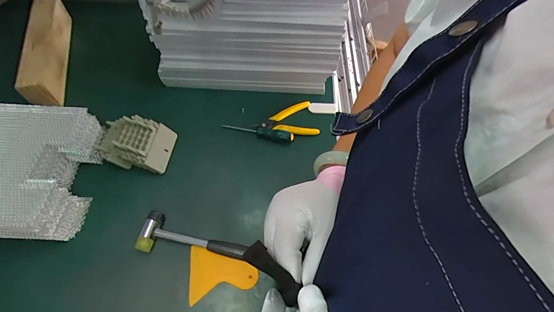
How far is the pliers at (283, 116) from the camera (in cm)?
59.9
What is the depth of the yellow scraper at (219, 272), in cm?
45.2
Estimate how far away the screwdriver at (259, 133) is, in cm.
57.8
